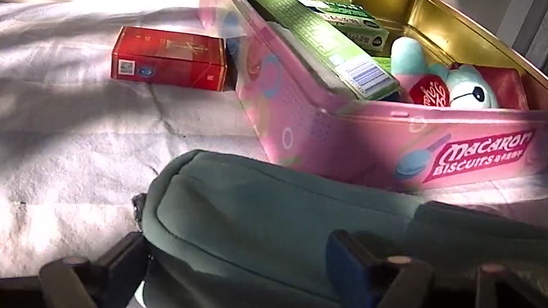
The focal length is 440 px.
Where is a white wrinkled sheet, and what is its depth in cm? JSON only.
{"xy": [14, 157], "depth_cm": 24.5}
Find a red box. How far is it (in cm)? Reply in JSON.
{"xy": [147, 55], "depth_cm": 32.4}
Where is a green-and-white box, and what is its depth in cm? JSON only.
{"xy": [331, 47], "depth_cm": 32.8}
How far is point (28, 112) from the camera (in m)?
0.281
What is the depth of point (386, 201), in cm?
17.2
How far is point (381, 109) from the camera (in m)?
0.232
